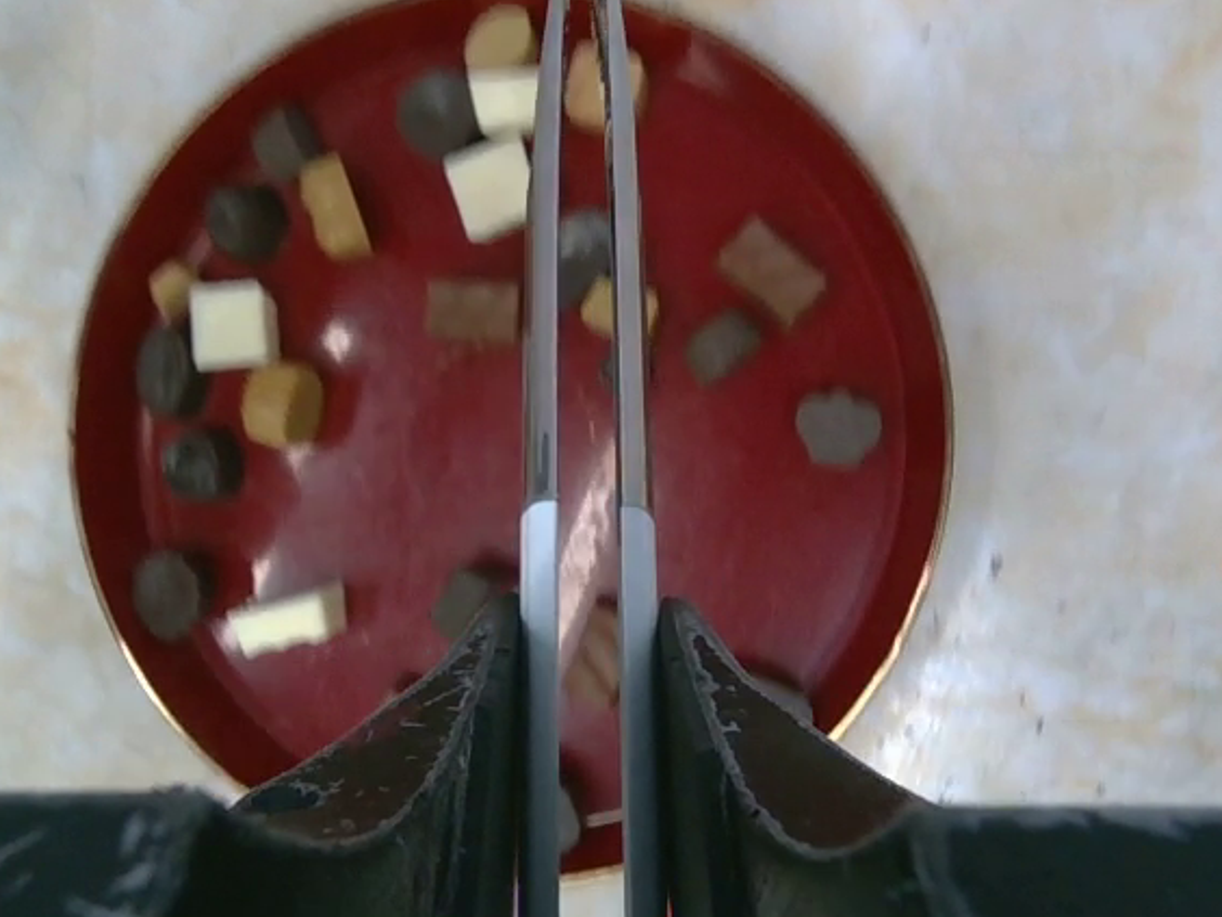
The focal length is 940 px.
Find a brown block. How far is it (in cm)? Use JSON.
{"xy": [765, 269], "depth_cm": 30.5}
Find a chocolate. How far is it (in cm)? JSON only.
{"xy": [172, 384], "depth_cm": 33.5}
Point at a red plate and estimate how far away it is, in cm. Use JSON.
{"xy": [796, 540], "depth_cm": 32.2}
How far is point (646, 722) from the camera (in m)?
0.121
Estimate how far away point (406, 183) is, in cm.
33.5
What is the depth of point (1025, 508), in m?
0.315
